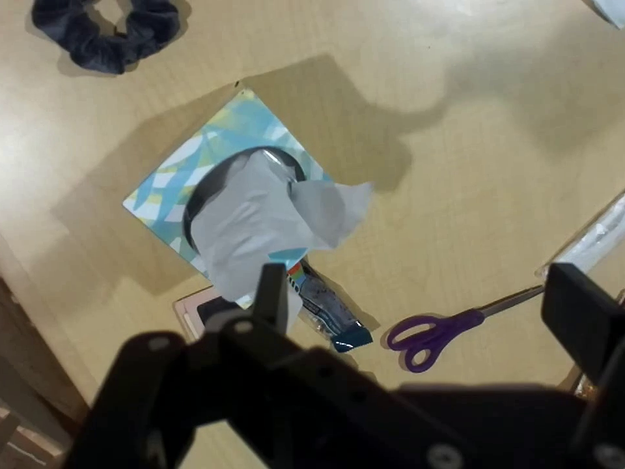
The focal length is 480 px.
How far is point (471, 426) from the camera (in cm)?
8.6
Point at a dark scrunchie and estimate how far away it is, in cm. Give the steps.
Position in the image: (105, 54)
Opposite edges: (49, 37), (174, 37)
Size in pixels = 174 − 49 = 125 px
Actual size ≈ 9.3 cm
Distance from the camera = focal length × actual size / size in pixels = 480 × 9.3 / 125 = 35.7 cm
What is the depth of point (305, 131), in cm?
44.4
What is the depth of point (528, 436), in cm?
8.3
